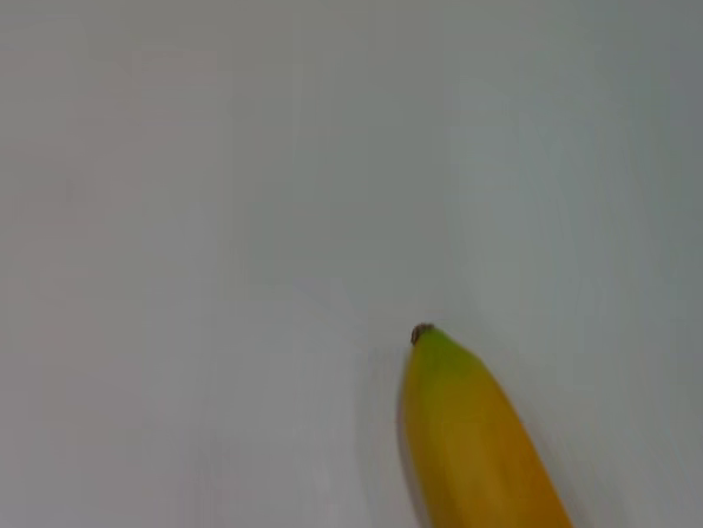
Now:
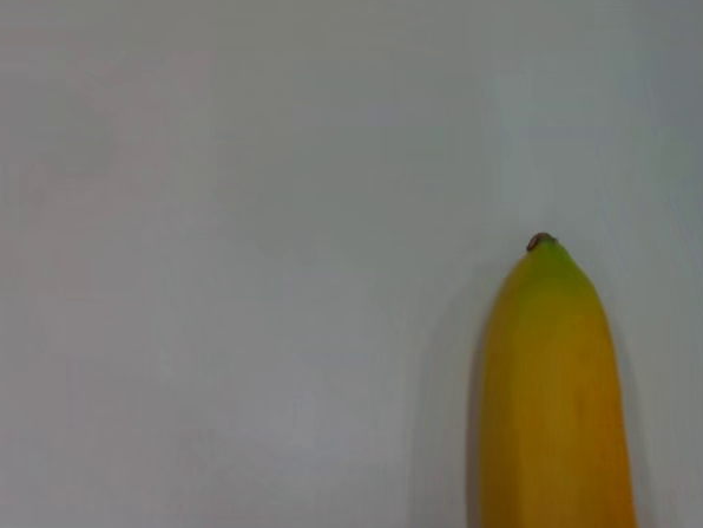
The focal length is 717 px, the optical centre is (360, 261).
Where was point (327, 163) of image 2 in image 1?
[320, 250]
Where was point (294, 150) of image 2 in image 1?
[291, 238]
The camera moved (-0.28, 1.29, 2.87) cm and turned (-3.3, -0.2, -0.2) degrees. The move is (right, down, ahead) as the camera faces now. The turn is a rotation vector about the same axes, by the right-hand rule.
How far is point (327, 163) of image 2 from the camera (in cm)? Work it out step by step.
In image 1: (320, 250)
Lens distortion: small
Corrected for the turn = (320, 250) rotated by (3.3, 0.2, 0.2) degrees = (323, 208)
Shift in y = 208 − 163 = 45 px
Pixels from centre = 208 − 261 = -53 px
Depth = (focal length × move down − pixels from centre × move ahead) ÷ shift = (717 × 1.29 − (-53) × 2.87) ÷ 45 = (924.93 − (-152.11)) ÷ 45 = 1077.04 ÷ 45 = 23.9 cm
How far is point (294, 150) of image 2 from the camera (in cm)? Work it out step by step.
In image 1: (291, 238)
Lens distortion: small
Corrected for the turn = (291, 238) rotated by (3.3, 0.2, 0.2) degrees = (293, 196)
Shift in y = 196 − 150 = 46 px
Pixels from centre = 196 − 261 = -65 px
Depth = (focal length × move down − pixels from centre × move ahead) ÷ shift = (717 × 1.29 − (-65) × 2.87) ÷ 46 = (924.93 − (-186.55)) ÷ 46 = 1111.48 ÷ 46 = 24.2 cm
